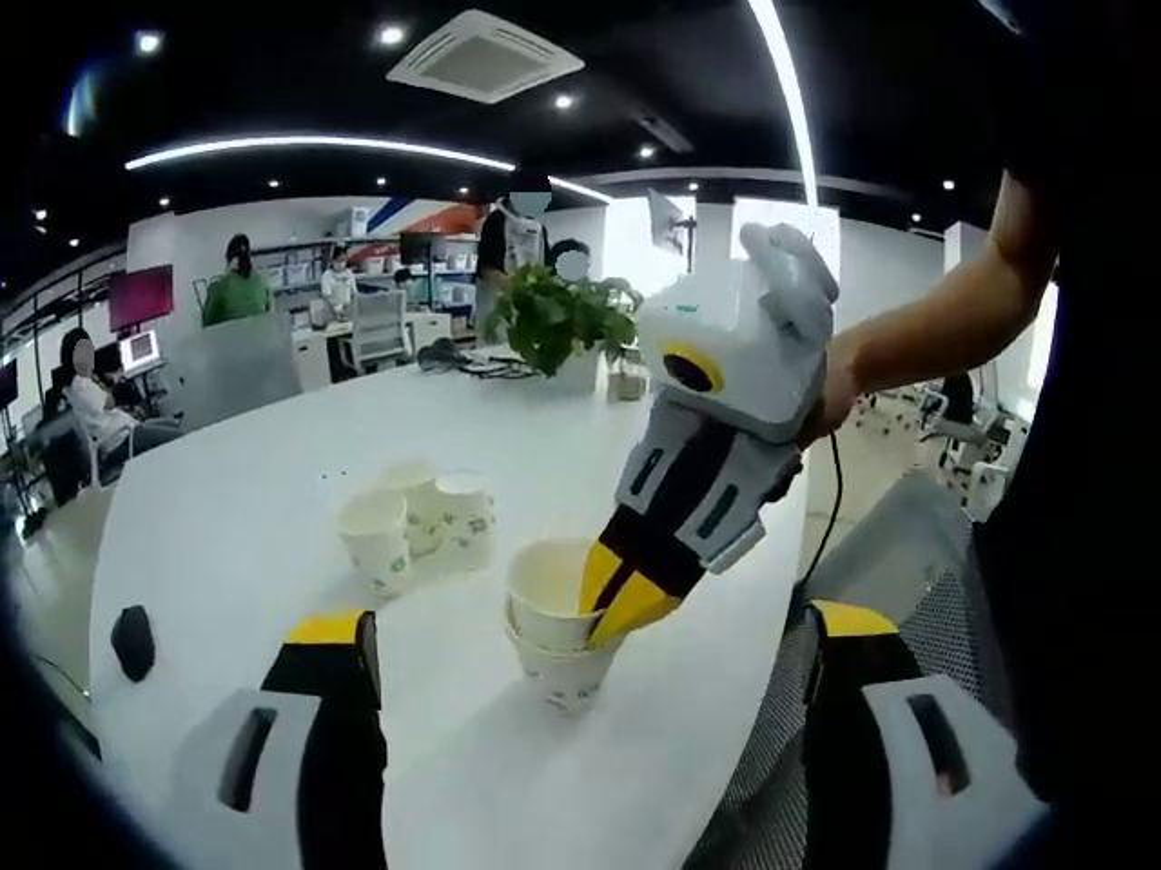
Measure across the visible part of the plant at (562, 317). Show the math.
Physical size ≈ 21.2 cm
Edge pixels: (553, 374), (569, 283)
Size in the image = √((569 - 553)² + (374 - 283)²) = 92 px
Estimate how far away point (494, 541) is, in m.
0.37
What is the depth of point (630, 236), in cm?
529.3
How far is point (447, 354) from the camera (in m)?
1.09
